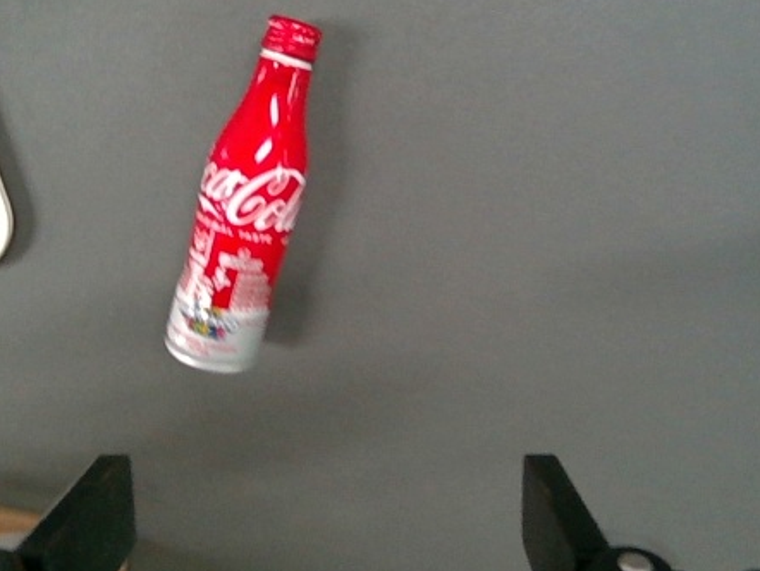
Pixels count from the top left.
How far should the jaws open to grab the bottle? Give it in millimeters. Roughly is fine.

Something like 50 millimetres.

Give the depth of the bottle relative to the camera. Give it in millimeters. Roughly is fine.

Approximately 323 millimetres.

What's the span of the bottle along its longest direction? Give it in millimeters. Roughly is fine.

184 millimetres, roughly.

